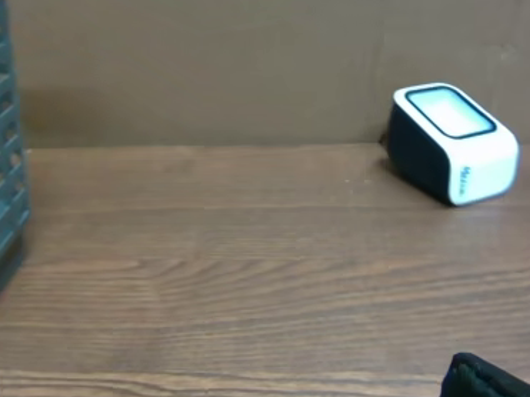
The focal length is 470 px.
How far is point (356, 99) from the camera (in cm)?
59.1
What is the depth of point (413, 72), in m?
0.568
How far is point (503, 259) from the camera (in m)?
0.393
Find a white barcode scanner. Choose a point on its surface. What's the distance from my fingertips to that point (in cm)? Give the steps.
Where the fingertips would meet: at (205, 375), depth ≈ 9.5 cm
White barcode scanner: at (452, 146), depth ≈ 44.8 cm
Forward = object depth - fingertip depth = 44.8 - 9.5 = 35.3 cm
Right of the fingertips ≈ 23.6 cm
Down from the fingertips ≈ -9.7 cm
Straight-line distance = √(forward² + right² + down²) = √(35.3² + 23.6² + (-9.7)²) = 43.6 cm
